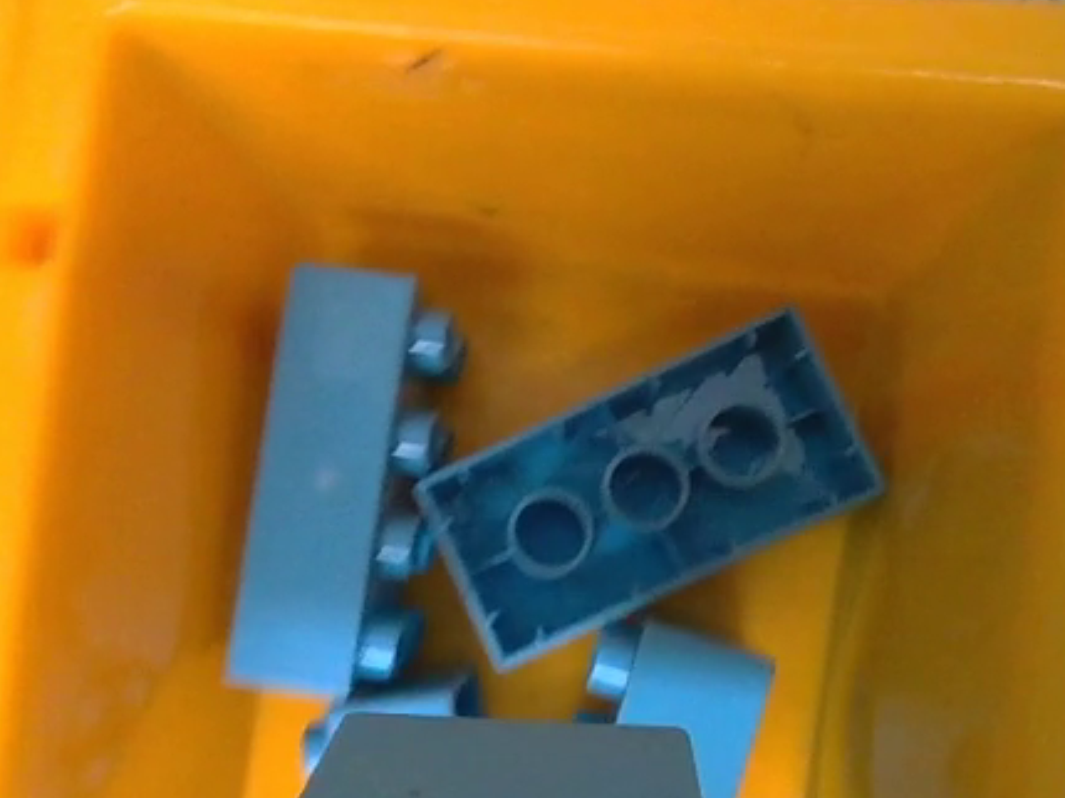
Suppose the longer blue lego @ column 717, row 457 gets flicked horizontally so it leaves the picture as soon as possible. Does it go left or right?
right
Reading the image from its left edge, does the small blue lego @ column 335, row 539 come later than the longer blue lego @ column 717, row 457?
no
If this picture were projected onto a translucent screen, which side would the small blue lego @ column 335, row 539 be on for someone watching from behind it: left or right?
right
